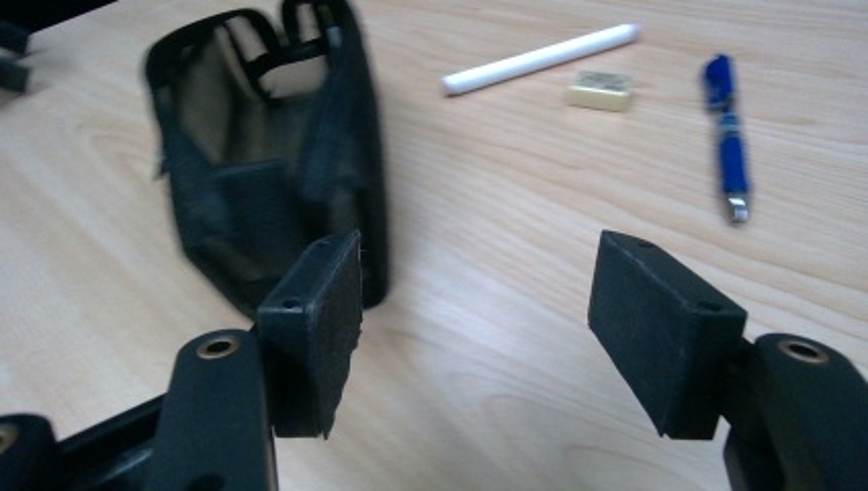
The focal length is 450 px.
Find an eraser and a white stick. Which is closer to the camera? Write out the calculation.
Eraser: pixel (600, 91), depth ≈ 25.3 cm
White stick: pixel (514, 66), depth ≈ 28.9 cm
Compare the depths: 25.3 < 28.9
Closer: eraser
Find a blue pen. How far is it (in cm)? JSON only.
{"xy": [719, 68], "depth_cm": 26.0}
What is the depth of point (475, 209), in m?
0.216
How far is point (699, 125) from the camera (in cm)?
24.2
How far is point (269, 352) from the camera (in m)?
0.070
